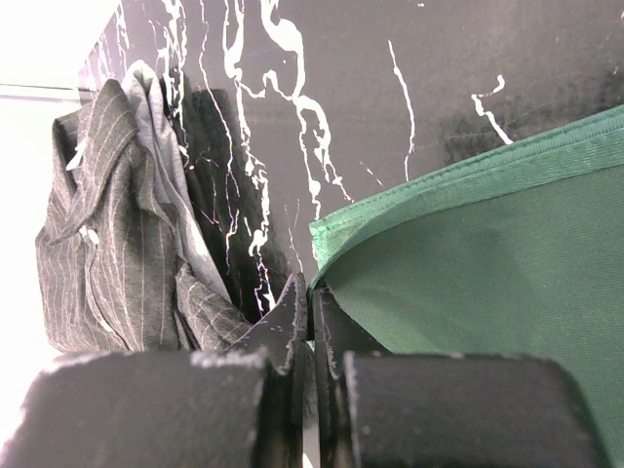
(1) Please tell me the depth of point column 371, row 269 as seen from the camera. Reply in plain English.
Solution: 14.5 cm from the camera.
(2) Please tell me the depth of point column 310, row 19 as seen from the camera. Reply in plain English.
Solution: 15.9 cm from the camera.
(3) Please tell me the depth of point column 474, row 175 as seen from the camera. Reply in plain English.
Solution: 11.5 cm from the camera.
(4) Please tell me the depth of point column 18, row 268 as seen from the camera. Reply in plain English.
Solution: 44.3 cm from the camera.
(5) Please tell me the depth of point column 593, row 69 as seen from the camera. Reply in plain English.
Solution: 9.3 cm from the camera.
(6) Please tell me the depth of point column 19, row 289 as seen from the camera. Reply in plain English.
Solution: 44.4 cm from the camera.
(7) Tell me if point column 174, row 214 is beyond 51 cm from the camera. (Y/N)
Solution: N
